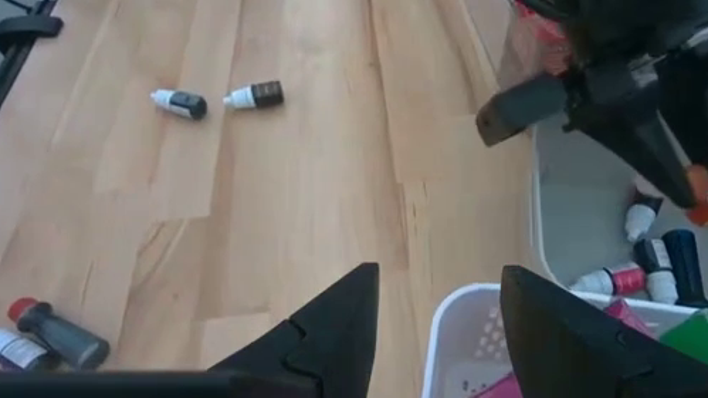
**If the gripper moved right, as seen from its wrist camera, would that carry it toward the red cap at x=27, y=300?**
no

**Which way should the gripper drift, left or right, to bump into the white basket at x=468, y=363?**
right

